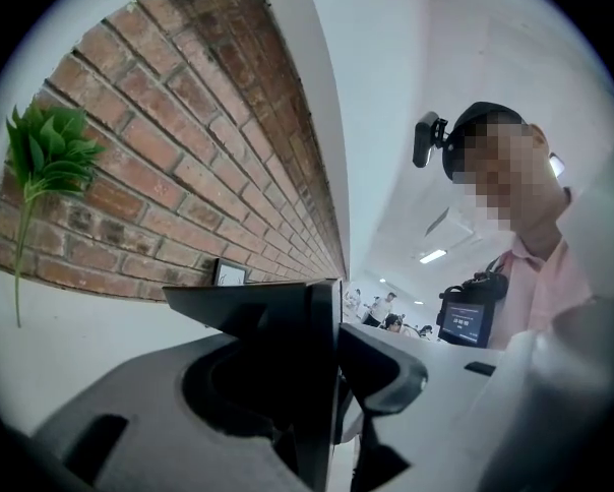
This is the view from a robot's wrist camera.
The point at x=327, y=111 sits 33cm from the camera.
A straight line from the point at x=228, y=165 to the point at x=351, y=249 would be 140cm long.
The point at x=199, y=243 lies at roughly 35cm from the camera.
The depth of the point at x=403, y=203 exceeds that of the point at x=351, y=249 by 104cm.
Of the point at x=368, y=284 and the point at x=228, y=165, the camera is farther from the point at x=368, y=284.
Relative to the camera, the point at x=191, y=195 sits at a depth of 28cm.
